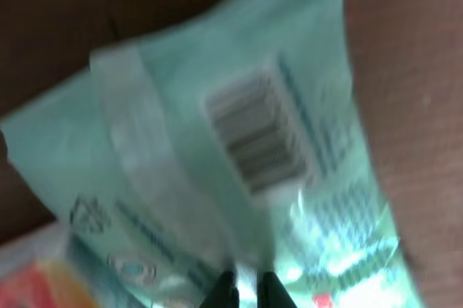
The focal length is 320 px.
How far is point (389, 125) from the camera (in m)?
0.093
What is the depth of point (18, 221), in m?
0.091
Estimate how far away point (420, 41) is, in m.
0.083
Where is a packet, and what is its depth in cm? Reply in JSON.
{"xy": [190, 152], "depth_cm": 7.4}
